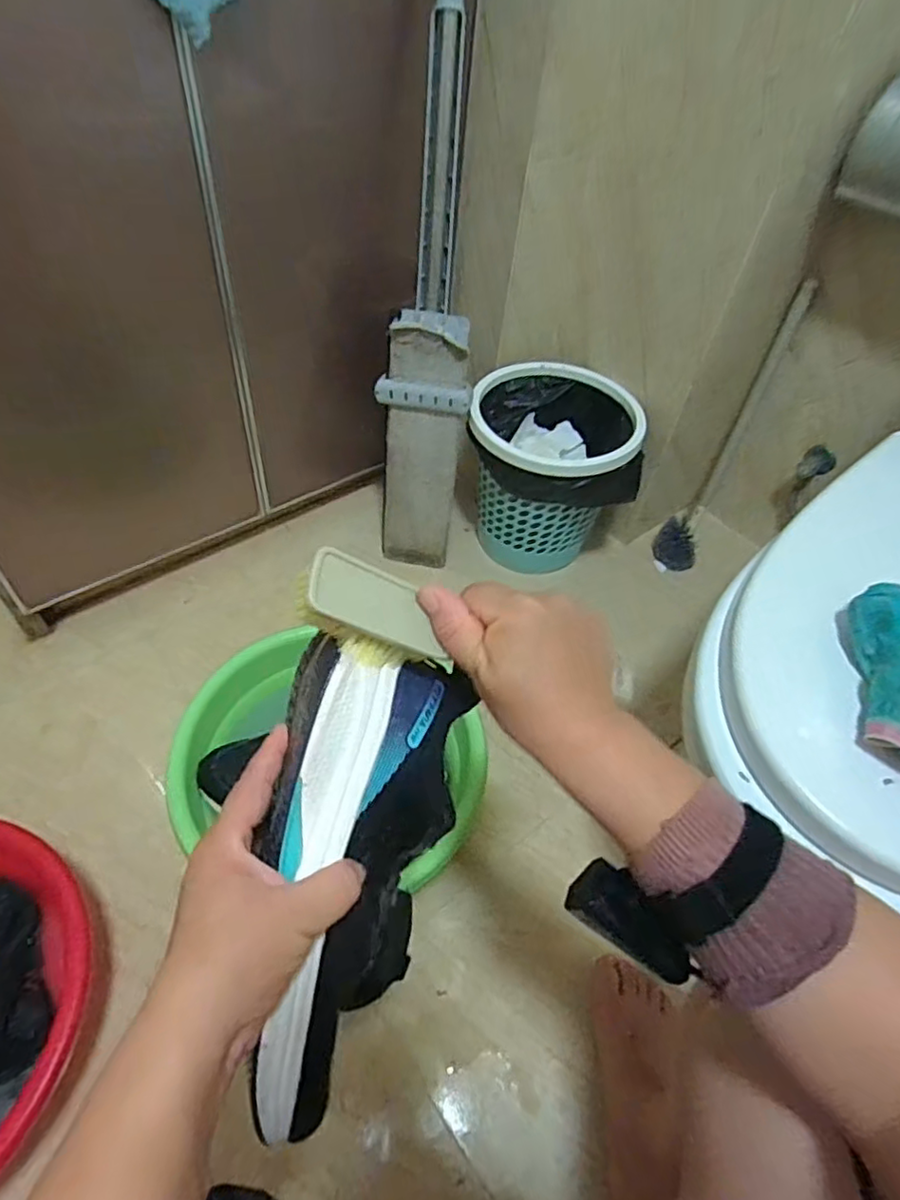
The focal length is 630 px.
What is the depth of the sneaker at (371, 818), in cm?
35.2
